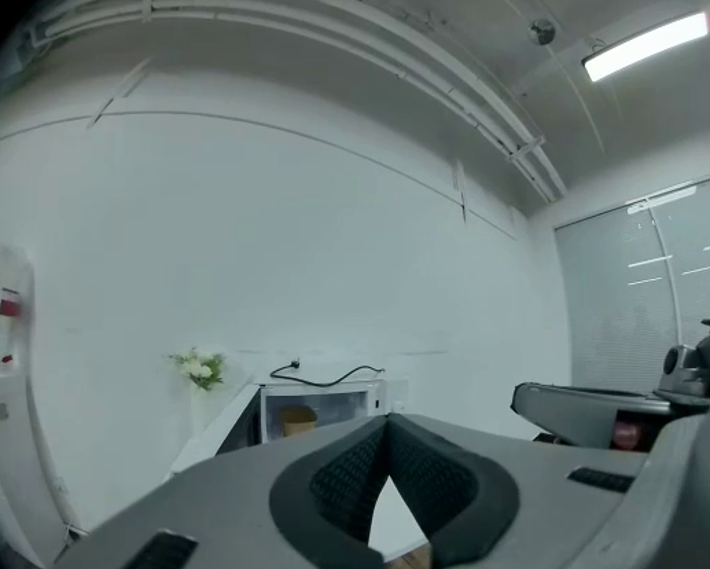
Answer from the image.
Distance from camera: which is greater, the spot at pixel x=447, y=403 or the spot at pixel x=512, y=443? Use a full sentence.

Of the spot at pixel x=447, y=403 and the spot at pixel x=512, y=443, the one with the larger depth is the spot at pixel x=447, y=403.

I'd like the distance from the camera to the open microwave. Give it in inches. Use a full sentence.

The estimated depth of the open microwave from the camera is 30.1 inches.

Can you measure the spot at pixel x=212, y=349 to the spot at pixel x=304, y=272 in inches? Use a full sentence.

The 3D distance between the spot at pixel x=212, y=349 and the spot at pixel x=304, y=272 comes to 18.9 inches.

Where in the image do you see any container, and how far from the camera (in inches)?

x=295, y=422, 24.3 inches

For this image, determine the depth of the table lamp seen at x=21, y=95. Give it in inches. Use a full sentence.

I can't spot any table lamp.

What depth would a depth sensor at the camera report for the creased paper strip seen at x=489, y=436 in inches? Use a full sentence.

I can't see the creased paper strip here.

